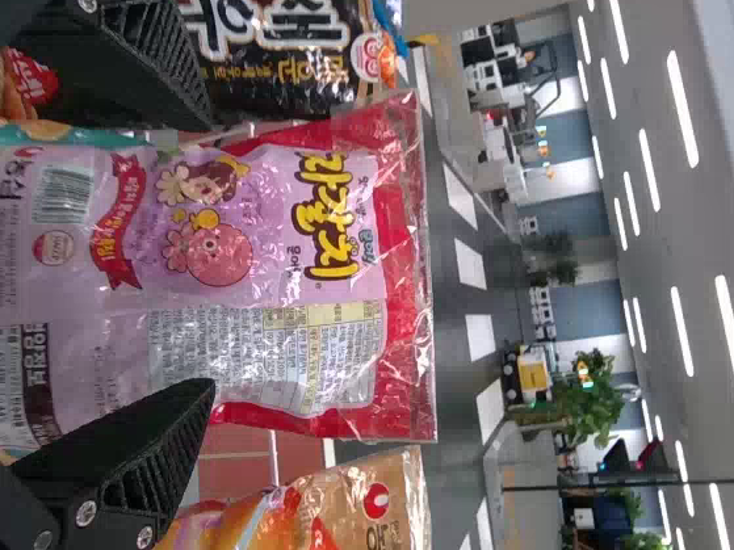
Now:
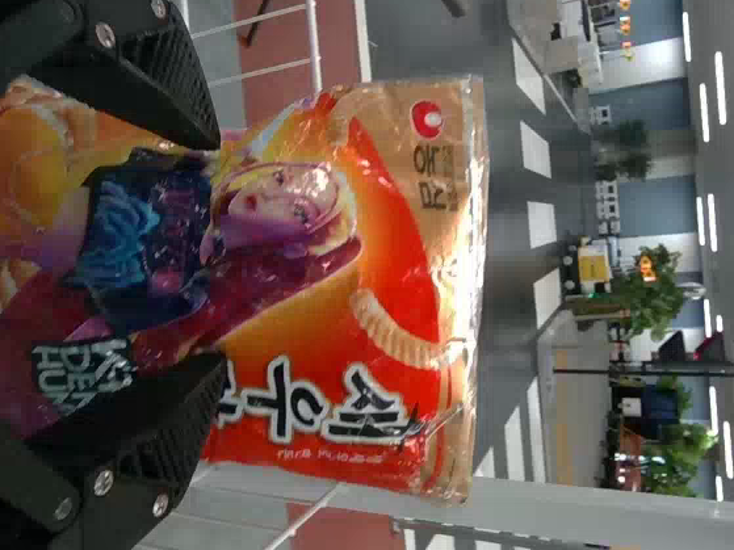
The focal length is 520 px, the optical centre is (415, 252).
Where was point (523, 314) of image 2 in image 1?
[468, 429]
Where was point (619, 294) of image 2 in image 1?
[560, 401]
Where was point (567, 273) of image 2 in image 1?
[509, 383]
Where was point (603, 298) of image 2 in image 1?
[545, 406]
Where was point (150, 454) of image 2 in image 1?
on the gripper
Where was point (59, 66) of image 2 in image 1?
on the gripper
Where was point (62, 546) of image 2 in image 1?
on the gripper
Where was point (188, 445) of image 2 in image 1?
on the gripper
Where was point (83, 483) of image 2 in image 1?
on the gripper
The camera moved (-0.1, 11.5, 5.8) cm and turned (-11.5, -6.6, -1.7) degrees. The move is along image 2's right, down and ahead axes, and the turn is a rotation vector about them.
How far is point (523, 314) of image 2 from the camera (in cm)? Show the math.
In image 1: (468, 429)
Lens distortion: small
Corrected for the turn = (468, 429) rotated by (11.5, 6.6, 1.7) degrees = (522, 323)
Shift in y = 323 - 314 = 9 px, too small to triangulate
Estimated depth ≈ 506.3 cm
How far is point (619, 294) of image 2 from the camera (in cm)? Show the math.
In image 1: (560, 401)
Lens distortion: small
Corrected for the turn = (560, 401) rotated by (11.5, 6.6, 1.7) degrees = (617, 301)
Shift in y = 301 - 294 = 7 px, too small to triangulate
Estimated depth ≈ 657.9 cm
